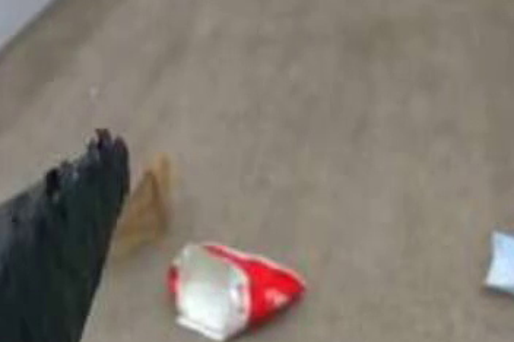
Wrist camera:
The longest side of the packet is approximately 0.144 meters.
